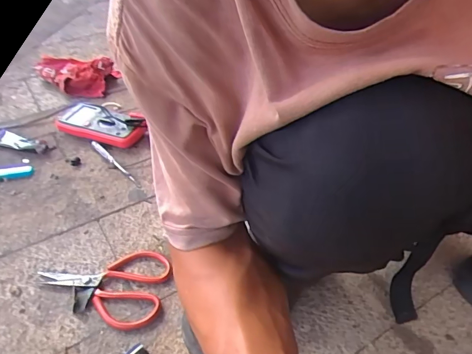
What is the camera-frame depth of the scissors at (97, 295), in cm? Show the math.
Edges: (43, 284), (167, 259)
Real size across the view ≈ 18.5 cm
Size in pixels = √((167 − 43)² + (284 − 259)²) = 126 px
Focal length ≈ 410 px
Distance from the camera = focal length × real size ÷ size in pixels = 410 × 18.5 ÷ 126 = 60.2 cm
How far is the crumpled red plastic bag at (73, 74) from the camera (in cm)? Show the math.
Edges: (39, 75), (121, 76)
Real size across the view ≈ 20.7 cm
Size in pixels = √((121 − 39)² + (76 − 75)²) = 82 px
Distance from the camera = focal length × real size ÷ size in pixels = 410 × 20.7 ÷ 82 = 103.5 cm
